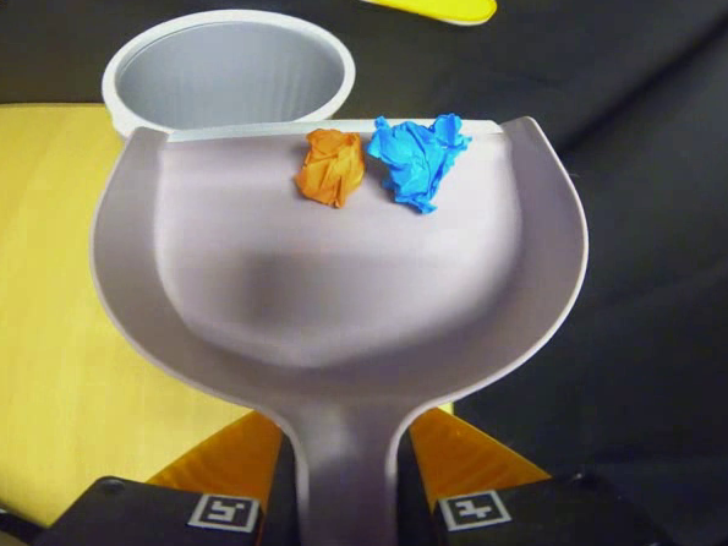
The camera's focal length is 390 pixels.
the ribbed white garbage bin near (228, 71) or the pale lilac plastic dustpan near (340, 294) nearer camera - the pale lilac plastic dustpan
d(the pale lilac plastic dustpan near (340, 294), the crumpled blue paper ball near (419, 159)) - 7.8 cm
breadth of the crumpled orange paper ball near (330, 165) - 2.9 cm
